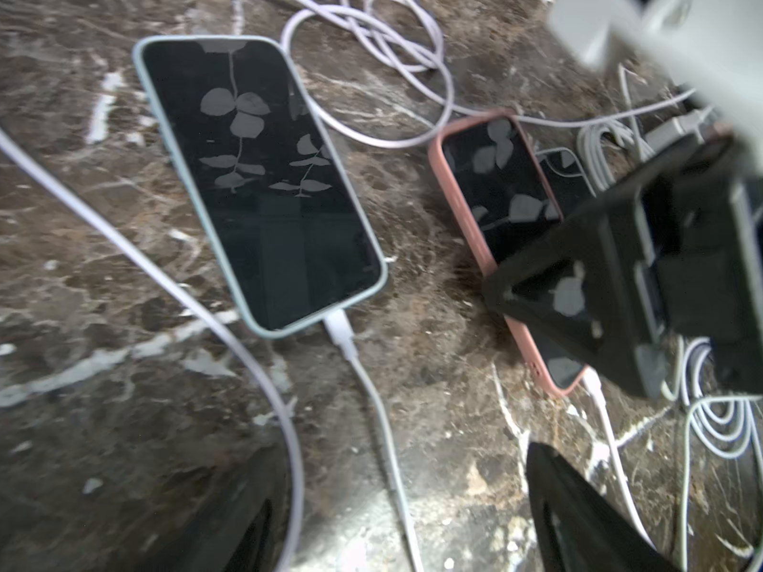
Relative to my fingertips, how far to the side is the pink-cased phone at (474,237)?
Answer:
3.8 centimeters to the right
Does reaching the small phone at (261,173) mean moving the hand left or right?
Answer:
left
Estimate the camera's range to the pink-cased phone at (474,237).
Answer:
17.3 centimeters
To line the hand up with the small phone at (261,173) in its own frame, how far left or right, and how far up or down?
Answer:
7.2 centimeters to the left, 5.9 centimeters up
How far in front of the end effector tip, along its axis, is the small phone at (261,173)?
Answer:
10.4 centimeters
